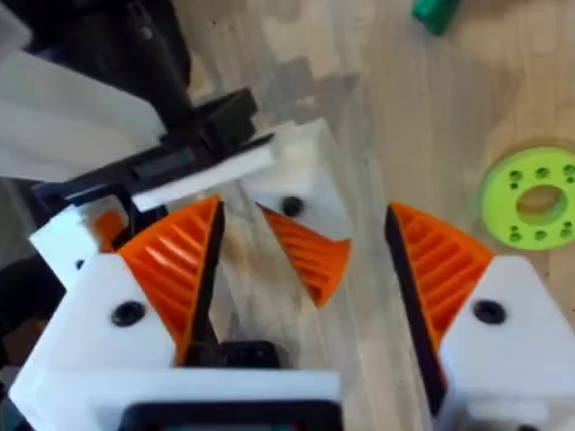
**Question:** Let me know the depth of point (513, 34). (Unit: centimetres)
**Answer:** Close to 31 cm.

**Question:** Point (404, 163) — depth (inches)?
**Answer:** Roughly 15 in.

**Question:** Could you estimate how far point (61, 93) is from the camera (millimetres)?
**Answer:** It's roughly 147 mm from the lens.

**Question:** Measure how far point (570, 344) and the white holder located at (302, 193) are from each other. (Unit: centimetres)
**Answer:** Around 12 cm, point to point.

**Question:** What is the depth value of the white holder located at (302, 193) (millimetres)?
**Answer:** It's 195 mm away.

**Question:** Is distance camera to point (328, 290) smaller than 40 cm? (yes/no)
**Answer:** yes

